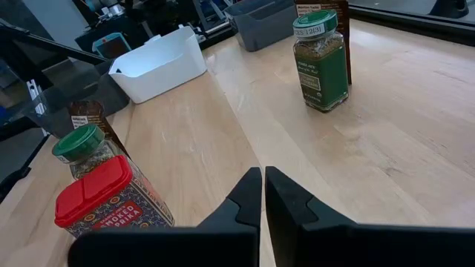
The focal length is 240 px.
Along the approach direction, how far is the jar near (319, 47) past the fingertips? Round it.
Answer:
6in
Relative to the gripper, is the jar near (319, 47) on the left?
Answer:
no
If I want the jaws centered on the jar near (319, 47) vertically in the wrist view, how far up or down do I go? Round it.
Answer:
2in up
